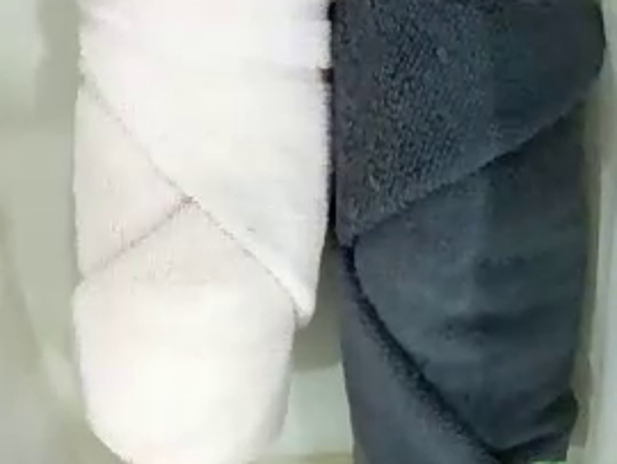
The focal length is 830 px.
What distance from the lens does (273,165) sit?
0.231 meters

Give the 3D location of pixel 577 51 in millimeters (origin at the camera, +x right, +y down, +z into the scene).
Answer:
(67, -45, 196)

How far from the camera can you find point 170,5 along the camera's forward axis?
0.213 m

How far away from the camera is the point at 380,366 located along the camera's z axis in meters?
0.255

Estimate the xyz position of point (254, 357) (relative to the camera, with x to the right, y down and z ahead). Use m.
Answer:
(-0.016, 0.038, 0.250)

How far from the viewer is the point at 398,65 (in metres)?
0.216

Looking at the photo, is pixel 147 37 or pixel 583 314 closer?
pixel 147 37

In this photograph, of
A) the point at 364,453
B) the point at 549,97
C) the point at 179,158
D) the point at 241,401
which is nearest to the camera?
the point at 549,97

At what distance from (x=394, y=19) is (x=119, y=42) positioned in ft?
0.242

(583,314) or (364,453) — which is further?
(364,453)

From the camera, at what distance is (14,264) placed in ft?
1.025

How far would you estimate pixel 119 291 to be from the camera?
23.9 centimetres

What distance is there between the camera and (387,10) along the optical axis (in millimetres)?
213

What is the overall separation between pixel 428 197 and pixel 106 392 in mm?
115

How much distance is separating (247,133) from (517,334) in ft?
0.321

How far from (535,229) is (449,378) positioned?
0.054 m

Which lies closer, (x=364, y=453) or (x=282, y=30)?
(x=282, y=30)

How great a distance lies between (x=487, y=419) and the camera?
25.1 cm

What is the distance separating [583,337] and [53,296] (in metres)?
0.201

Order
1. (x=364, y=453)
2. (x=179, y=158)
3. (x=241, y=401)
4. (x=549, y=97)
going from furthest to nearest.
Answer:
(x=364, y=453) → (x=241, y=401) → (x=179, y=158) → (x=549, y=97)

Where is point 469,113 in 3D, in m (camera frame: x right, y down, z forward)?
(0.042, -0.031, 0.211)

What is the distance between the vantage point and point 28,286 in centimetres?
31.7

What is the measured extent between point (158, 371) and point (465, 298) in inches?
3.66
